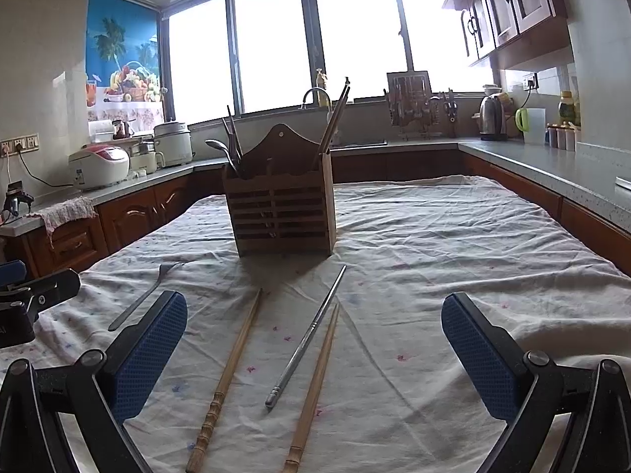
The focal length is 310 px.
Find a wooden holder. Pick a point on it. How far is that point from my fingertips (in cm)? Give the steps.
Where the fingertips would meet: at (314, 288), depth ≈ 12.9 cm
Wooden holder: at (282, 209), depth ≈ 41.9 cm
Forward = object depth − fingertip depth = 41.9 − 12.9 = 29.0 cm
Right of the fingertips ≈ -4.2 cm
Down from the fingertips ≈ -2.9 cm
Straight-line distance = √(forward² + right² + down²) = √(29.0² + (-4.2)² + (-2.9)²) = 29.4 cm
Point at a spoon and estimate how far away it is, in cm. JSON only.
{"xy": [166, 267], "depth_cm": 40.5}
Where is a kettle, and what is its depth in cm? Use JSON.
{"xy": [492, 114], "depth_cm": 127.8}
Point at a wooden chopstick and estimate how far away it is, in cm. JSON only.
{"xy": [310, 407], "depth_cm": 17.2}
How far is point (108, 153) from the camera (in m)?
1.287
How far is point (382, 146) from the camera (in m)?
1.445
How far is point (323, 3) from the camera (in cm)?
197.6
